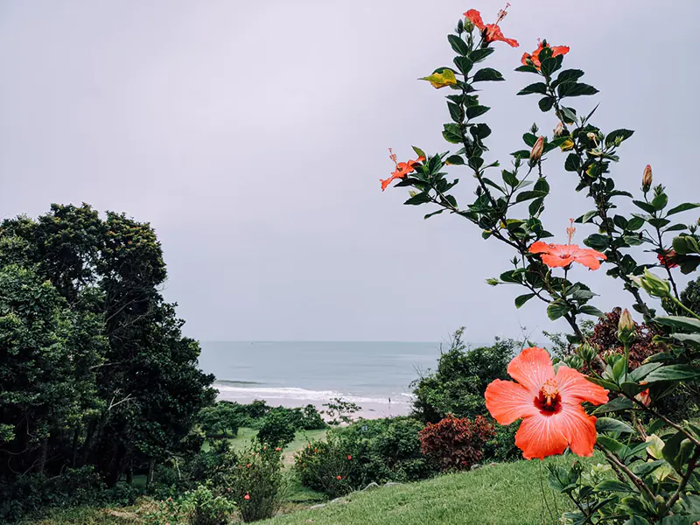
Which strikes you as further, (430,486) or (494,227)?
(430,486)

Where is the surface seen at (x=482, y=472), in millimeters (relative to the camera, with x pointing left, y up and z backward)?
(-1699, -2686, -5215)

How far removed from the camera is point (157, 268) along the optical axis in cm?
837

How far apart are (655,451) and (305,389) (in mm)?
27630

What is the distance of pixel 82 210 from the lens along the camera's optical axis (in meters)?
7.70

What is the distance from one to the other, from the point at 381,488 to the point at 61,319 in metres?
5.51

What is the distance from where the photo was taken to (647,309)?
2.67 feet

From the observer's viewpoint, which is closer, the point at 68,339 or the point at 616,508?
the point at 616,508

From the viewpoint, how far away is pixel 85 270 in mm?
7641

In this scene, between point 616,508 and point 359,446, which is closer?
point 616,508

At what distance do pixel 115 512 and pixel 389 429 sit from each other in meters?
4.54

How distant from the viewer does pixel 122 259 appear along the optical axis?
7918mm

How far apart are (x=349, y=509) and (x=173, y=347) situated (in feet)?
17.0

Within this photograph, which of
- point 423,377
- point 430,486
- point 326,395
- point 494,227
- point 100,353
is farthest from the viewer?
point 326,395

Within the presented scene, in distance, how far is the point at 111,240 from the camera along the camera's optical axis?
7.85 meters

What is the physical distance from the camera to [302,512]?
4883 millimetres

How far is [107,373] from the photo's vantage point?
7.73 meters

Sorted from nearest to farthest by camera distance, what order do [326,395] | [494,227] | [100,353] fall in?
[494,227] < [100,353] < [326,395]

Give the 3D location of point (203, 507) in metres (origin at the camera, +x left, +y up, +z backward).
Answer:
(1.79, -3.00, -4.98)

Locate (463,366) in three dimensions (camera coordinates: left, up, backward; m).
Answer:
(-2.52, -2.30, -9.03)

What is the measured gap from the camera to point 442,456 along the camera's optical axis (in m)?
6.22

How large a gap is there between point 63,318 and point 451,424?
631 centimetres

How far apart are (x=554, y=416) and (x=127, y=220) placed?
9.33m
